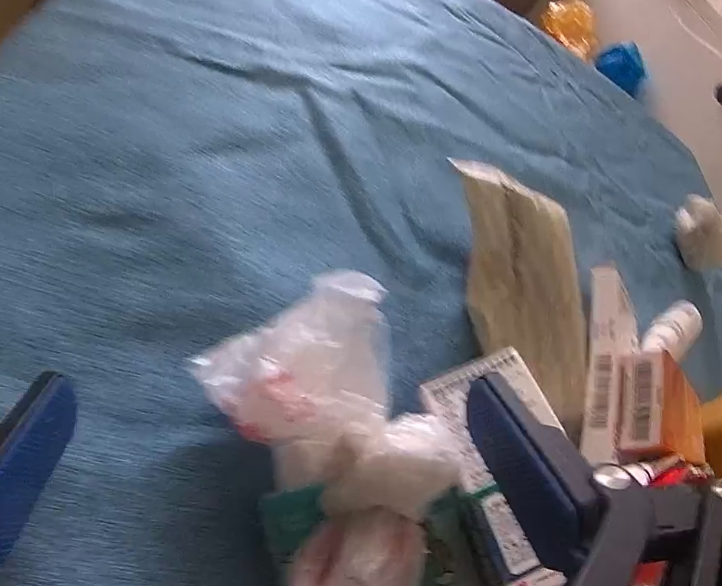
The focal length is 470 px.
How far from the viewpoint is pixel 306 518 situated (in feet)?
0.342

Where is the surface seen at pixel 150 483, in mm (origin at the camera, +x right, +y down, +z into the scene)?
(-58, 57, 119)

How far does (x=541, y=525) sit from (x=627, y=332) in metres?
0.179

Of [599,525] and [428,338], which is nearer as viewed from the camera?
[599,525]

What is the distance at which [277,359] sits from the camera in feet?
0.340

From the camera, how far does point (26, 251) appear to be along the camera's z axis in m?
0.125

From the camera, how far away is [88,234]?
0.456 feet

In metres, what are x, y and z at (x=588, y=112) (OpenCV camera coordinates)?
(0.218, -0.157, 0.378)

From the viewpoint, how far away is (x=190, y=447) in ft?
0.425

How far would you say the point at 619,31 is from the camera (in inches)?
34.33

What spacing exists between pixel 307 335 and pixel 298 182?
10.0 cm

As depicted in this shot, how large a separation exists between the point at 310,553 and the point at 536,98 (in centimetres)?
35.3

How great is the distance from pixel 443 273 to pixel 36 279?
16.1cm

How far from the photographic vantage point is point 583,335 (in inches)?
7.16

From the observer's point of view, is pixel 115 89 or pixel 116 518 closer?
pixel 116 518

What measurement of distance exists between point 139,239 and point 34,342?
5.1cm

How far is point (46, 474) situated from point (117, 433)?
1.47 inches

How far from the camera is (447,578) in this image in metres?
0.118

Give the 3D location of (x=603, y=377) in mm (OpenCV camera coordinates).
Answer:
(116, 42, 200)

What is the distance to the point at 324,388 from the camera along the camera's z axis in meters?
0.104

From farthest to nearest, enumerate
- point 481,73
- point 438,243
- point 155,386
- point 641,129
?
1. point 641,129
2. point 481,73
3. point 438,243
4. point 155,386

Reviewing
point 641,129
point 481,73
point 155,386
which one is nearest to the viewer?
point 155,386

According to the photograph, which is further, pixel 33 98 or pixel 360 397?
pixel 33 98
